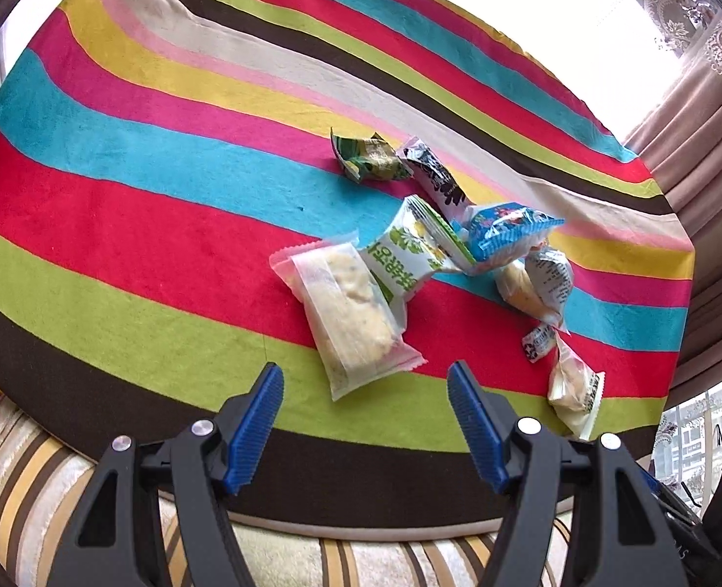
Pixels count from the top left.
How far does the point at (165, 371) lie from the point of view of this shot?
11.6 centimeters.

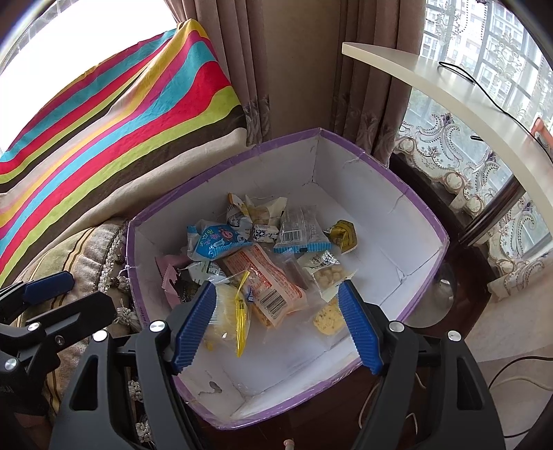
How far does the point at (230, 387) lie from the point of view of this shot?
20.2 centimeters.

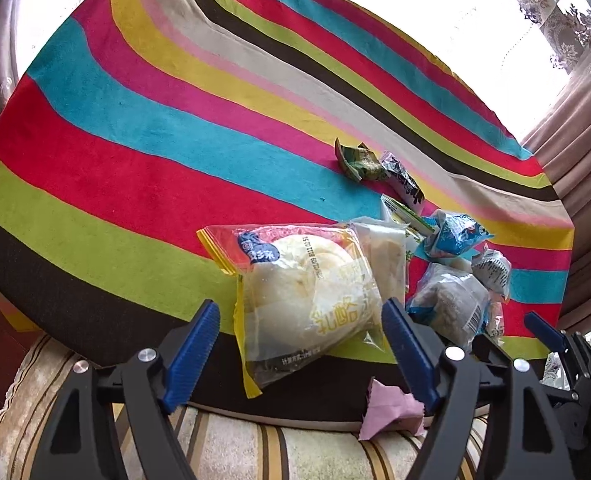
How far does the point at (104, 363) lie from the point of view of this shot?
9.9 centimeters.

